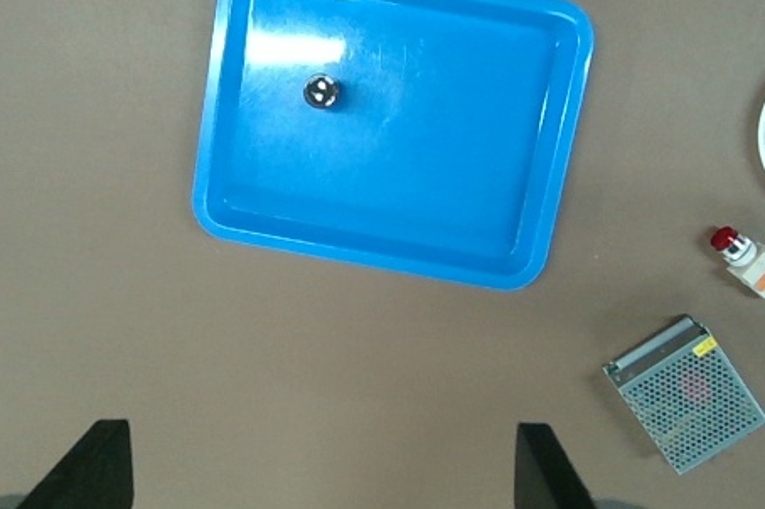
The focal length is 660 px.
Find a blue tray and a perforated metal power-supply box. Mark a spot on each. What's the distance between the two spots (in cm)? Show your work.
Blue tray: at (428, 172), depth ≈ 62.4 cm
Perforated metal power-supply box: at (679, 381), depth ≈ 60.8 cm
Gap in the image plane ≈ 30.6 cm
Depth gap = 62.4 - 60.8 = 1.6 cm
Total distance = √(gap in the image plane² + depth gap²) = √(30.6² + 1.6²) = 30.6 cm
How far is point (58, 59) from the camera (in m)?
0.624
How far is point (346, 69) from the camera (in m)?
0.613
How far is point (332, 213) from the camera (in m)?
0.635
